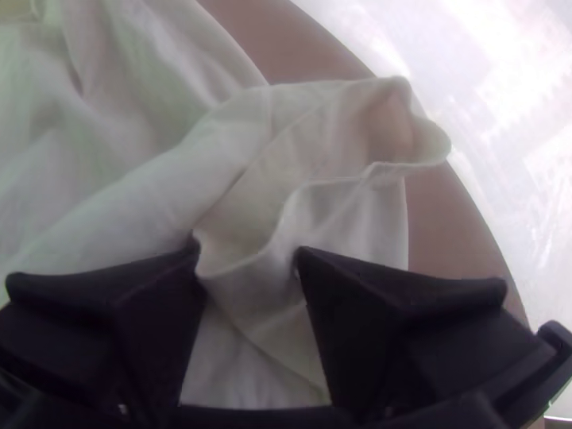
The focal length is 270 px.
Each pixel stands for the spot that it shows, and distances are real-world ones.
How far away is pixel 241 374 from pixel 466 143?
225 millimetres

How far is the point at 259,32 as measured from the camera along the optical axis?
0.175 metres

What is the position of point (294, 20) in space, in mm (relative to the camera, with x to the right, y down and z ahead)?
(11, -159, 184)

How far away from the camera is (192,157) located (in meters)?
0.101

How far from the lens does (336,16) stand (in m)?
0.196

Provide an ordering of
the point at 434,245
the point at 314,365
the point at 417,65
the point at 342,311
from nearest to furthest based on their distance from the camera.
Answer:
1. the point at 342,311
2. the point at 314,365
3. the point at 434,245
4. the point at 417,65

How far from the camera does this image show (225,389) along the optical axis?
0.341ft

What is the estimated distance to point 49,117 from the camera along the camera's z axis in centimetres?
11.1

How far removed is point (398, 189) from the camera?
0.470 feet

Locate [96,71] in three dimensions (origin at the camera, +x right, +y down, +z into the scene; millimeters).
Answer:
(-125, -92, 131)

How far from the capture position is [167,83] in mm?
132

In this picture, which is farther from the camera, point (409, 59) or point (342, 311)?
point (409, 59)

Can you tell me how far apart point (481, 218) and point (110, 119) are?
0.256m

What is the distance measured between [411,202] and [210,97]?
13.3 cm

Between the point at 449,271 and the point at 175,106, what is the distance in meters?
0.192

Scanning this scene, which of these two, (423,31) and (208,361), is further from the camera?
(423,31)

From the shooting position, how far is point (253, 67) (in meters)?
0.153

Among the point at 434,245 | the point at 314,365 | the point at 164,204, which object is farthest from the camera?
the point at 434,245

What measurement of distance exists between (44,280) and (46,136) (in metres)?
0.128

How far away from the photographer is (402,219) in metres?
0.142

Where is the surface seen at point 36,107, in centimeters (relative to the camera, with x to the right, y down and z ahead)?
(-15.6, -6.3, 10.8)

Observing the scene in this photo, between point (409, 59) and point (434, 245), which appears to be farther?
point (409, 59)

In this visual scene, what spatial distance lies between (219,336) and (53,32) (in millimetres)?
258
